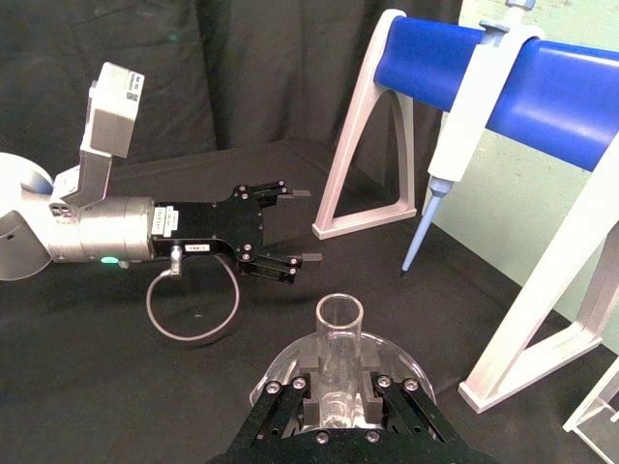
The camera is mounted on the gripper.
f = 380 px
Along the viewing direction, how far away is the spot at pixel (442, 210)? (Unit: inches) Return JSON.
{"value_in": 37.6}
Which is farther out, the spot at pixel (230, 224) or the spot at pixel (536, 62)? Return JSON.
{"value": "spot at pixel (230, 224)"}
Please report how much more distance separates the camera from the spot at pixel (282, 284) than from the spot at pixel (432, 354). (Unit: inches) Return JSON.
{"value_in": 3.0}
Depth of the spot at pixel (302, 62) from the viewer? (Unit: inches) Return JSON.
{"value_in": 29.3}
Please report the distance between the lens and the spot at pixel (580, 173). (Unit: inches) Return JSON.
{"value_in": 25.4}
